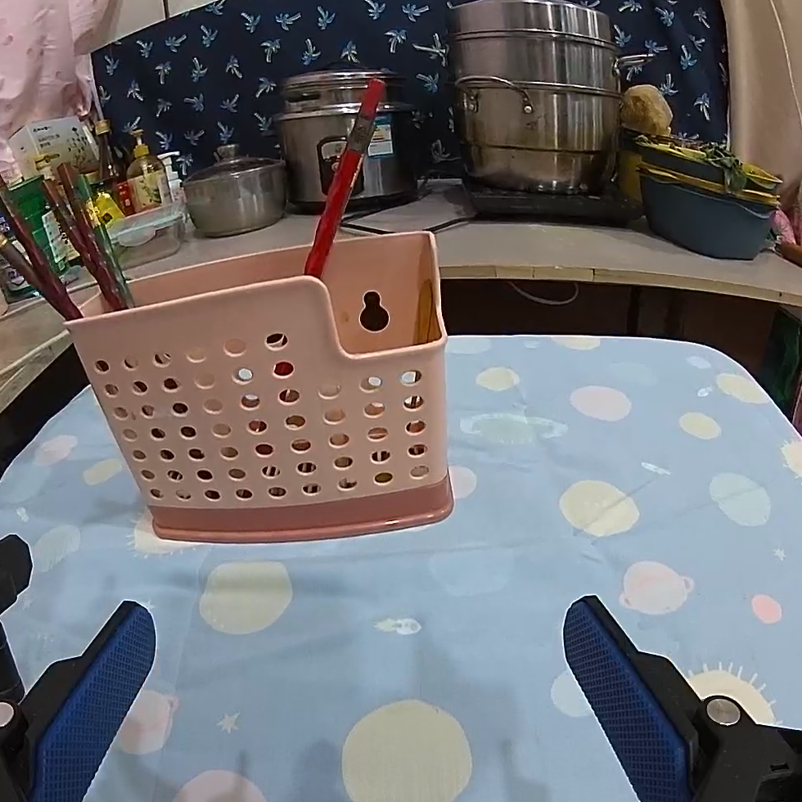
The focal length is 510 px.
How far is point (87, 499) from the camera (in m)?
0.336
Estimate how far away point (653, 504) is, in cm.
26.4
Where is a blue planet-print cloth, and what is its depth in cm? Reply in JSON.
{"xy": [358, 767], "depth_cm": 18.0}
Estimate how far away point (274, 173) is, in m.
0.746
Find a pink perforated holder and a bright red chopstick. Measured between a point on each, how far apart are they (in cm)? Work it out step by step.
Pink perforated holder: pixel (268, 401), depth ≈ 23.3 cm
Bright red chopstick: pixel (358, 139), depth ≈ 20.1 cm
Offset across the image ≈ 12.9 cm
Depth offset = 23.3 - 20.1 = 3.2 cm
Distance = √(offset across the image² + depth offset²) = √(12.9² + 3.2²) = 13.3 cm
